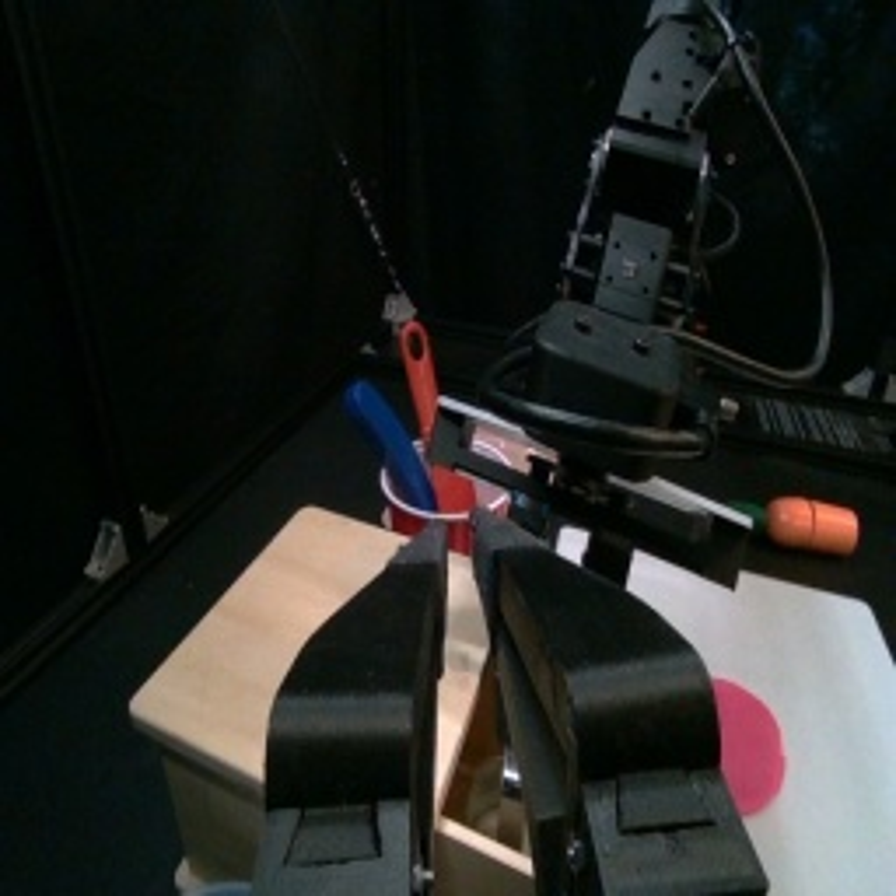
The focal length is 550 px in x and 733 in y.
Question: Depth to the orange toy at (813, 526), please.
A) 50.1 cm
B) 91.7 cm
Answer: A

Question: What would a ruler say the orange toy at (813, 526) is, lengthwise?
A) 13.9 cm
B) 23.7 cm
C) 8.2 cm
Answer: C

